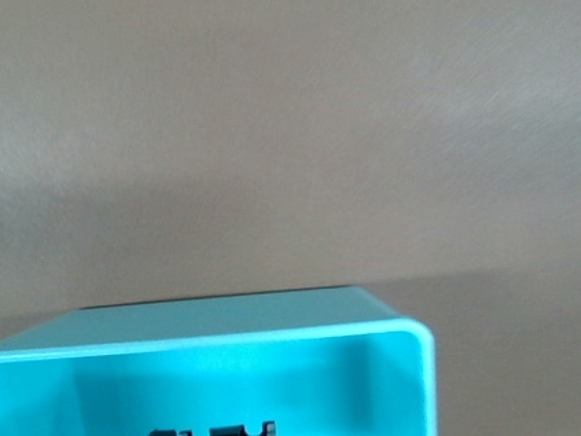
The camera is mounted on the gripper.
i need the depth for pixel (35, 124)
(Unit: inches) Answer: 8.2 in
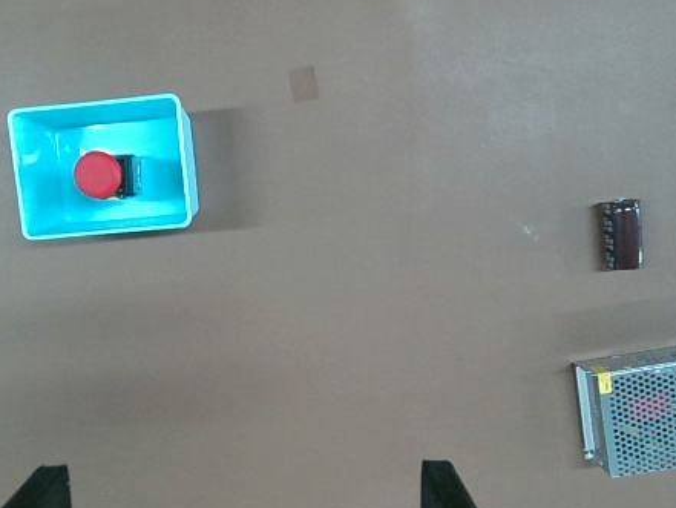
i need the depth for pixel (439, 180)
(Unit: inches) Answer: 21.9 in
